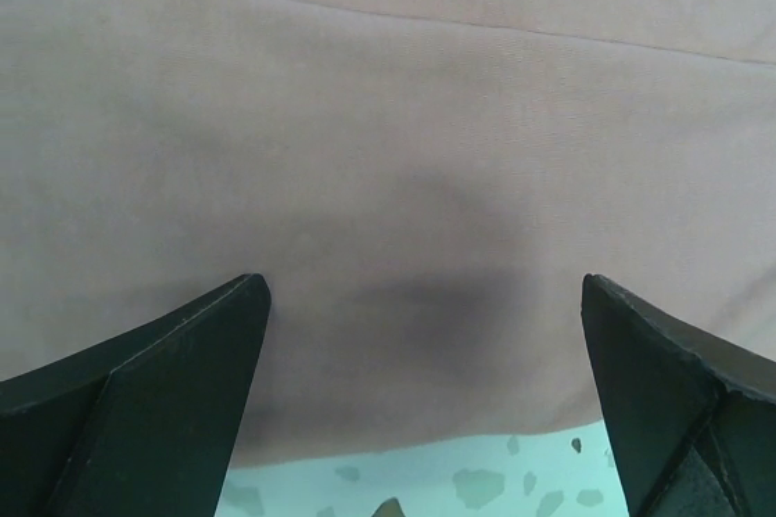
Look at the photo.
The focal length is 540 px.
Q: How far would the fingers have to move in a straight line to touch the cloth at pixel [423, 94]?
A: 58 mm
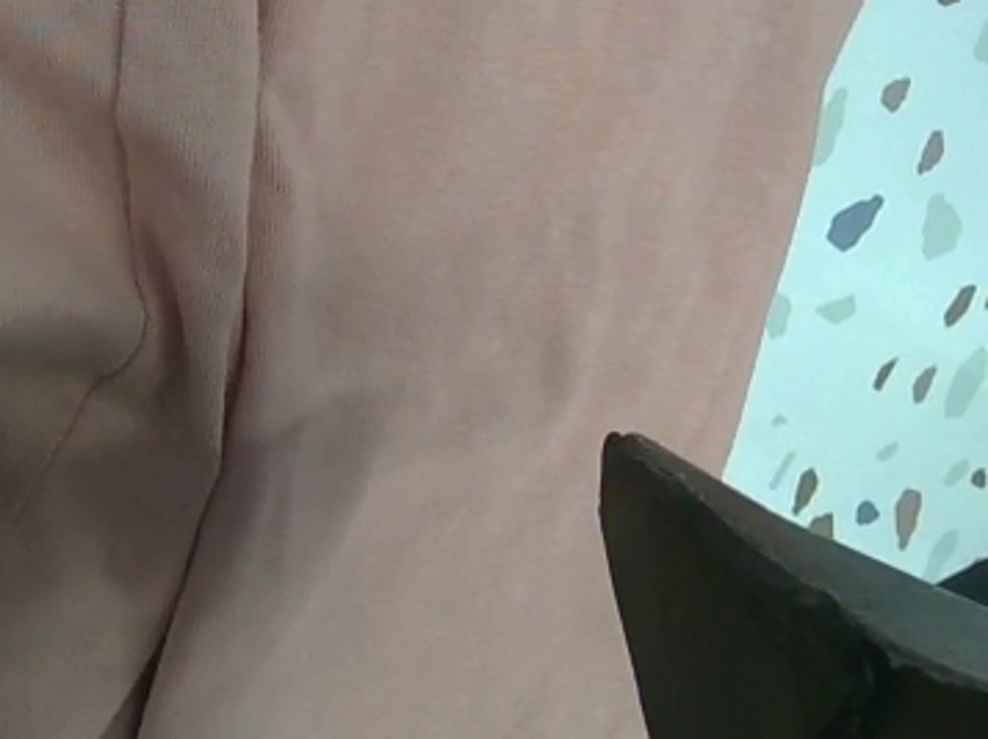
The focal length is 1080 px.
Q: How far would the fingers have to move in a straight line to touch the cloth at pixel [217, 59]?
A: 55 mm
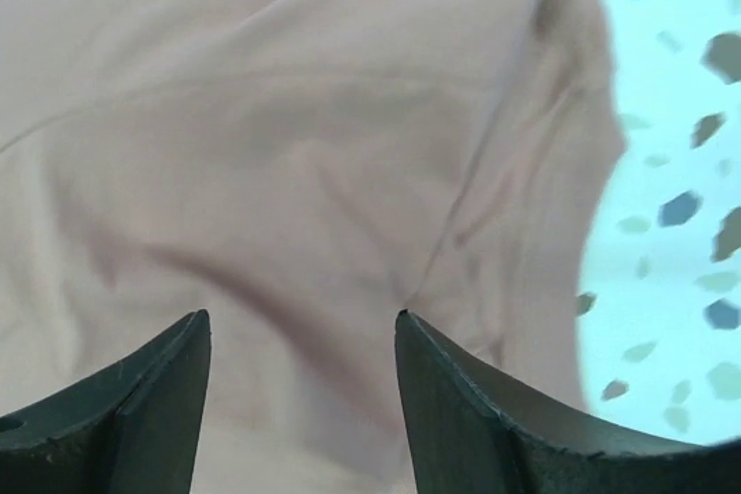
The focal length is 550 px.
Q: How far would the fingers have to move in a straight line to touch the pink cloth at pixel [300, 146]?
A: 96 mm
